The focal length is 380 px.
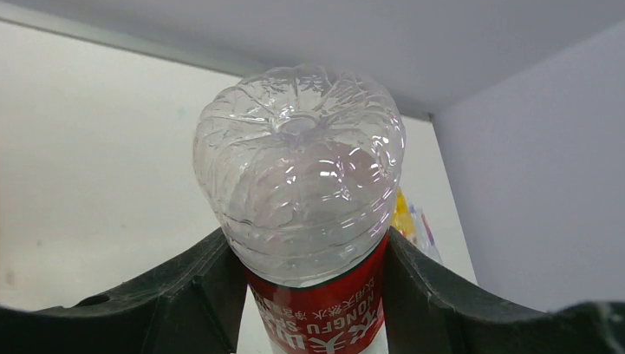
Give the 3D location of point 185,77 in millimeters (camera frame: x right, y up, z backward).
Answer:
(-176, 138, -533)

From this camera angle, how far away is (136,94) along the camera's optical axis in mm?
478

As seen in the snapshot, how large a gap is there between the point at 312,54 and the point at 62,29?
355 millimetres

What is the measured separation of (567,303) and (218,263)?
2.854 ft

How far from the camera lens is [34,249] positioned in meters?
0.363

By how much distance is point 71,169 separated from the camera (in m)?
0.405

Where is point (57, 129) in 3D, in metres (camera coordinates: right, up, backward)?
(-0.272, 0.050, -0.410)

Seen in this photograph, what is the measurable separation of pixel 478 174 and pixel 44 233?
83.3 centimetres

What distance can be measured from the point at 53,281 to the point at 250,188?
36.2 cm

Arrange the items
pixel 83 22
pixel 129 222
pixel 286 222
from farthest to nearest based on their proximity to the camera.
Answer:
1. pixel 83 22
2. pixel 129 222
3. pixel 286 222

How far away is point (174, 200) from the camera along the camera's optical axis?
0.465m

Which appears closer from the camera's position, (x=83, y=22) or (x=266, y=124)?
(x=266, y=124)

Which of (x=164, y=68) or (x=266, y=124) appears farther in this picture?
(x=164, y=68)

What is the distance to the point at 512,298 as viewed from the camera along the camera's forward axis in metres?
0.814

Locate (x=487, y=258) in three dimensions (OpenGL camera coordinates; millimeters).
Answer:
(411, -192, -858)

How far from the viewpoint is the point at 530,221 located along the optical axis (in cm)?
79.4

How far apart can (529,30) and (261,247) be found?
0.764 metres

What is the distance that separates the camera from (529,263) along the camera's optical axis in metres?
0.792

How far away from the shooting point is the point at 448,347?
6.0 centimetres

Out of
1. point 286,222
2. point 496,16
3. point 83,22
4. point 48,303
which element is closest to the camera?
point 286,222

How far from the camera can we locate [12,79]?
400mm

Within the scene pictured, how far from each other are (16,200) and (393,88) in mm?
675

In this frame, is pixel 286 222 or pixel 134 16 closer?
pixel 286 222
